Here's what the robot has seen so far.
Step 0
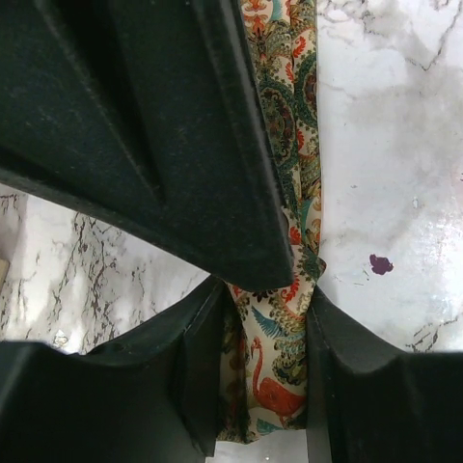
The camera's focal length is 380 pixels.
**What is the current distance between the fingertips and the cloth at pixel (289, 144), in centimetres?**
It's 5.7 centimetres.

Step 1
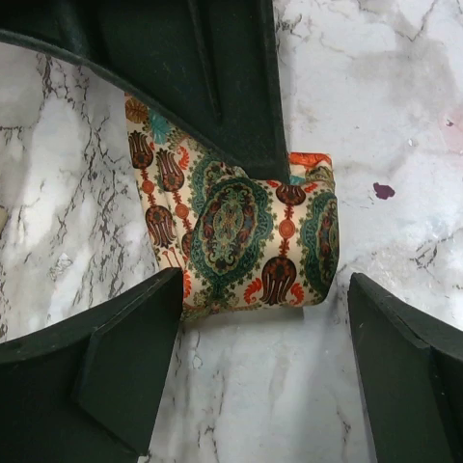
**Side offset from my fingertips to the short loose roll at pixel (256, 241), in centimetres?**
Estimate: 0.1 centimetres left.

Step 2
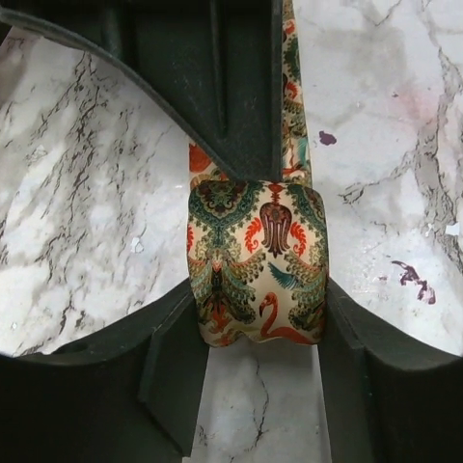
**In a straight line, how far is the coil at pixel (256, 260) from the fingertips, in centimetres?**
Roughly 3.8 centimetres.

